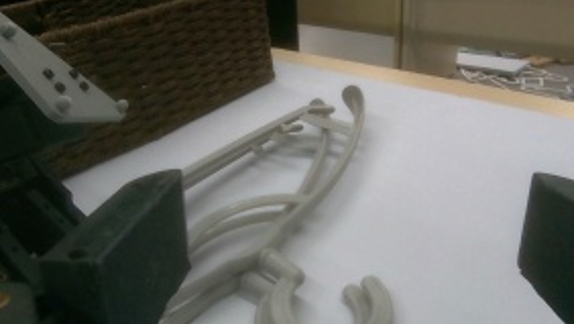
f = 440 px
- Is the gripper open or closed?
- The gripper is open.
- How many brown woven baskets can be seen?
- One
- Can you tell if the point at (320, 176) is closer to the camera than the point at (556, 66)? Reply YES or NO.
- YES
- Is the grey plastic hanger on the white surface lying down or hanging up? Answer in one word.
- Lying
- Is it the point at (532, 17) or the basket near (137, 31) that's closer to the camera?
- That would be the basket near (137, 31).
